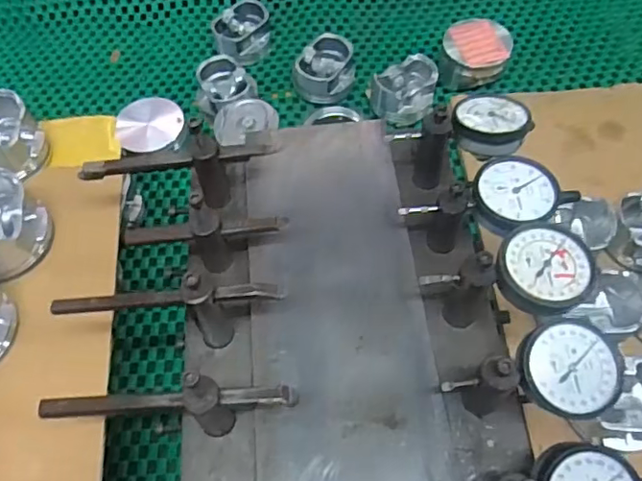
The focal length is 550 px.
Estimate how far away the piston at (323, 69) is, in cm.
68.8
